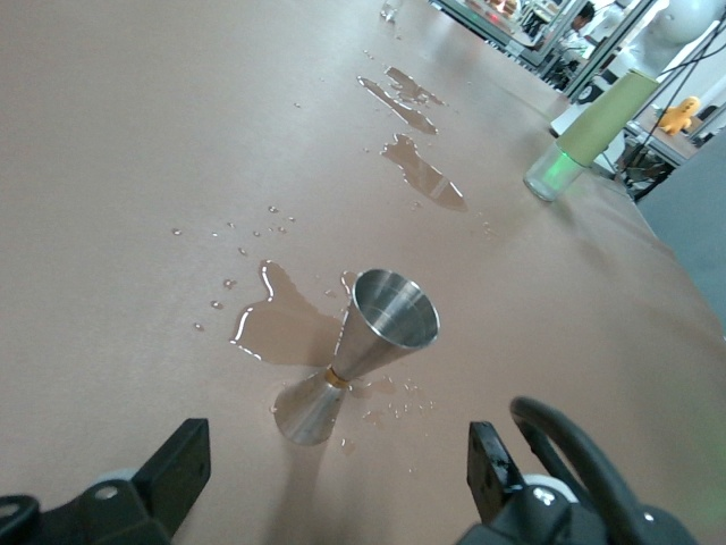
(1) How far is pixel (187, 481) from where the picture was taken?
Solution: 13.4 cm.
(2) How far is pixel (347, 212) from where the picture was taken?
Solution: 45.9 cm.
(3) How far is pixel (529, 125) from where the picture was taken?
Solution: 111.8 cm.
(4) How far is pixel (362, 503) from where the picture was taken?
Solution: 26.5 cm.
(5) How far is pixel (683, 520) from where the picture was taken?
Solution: 40.0 cm.
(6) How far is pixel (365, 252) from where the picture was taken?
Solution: 43.0 cm.
